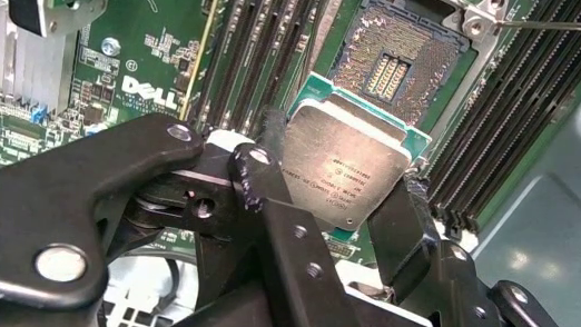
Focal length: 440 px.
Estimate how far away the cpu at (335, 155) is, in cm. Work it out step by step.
Physical size ≈ 3.9 cm
Opposite edges: (286, 127), (391, 188)
Size in pixels = √((391 - 286)² + (188 - 127)²) = 121 px
Depth = focal length · physical size / size in pixels = 440 · 3.9 / 121 = 14.2 cm
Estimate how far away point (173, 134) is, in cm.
10.3
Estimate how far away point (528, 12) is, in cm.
18.7
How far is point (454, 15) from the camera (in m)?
0.186
